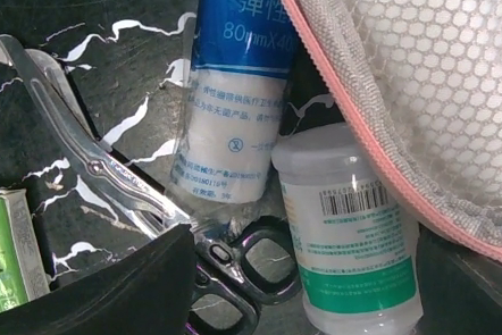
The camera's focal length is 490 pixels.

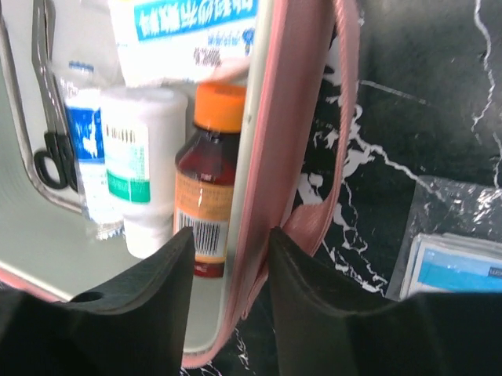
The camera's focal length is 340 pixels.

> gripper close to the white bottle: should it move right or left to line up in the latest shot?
Left
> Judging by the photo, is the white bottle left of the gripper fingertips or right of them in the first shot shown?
Right
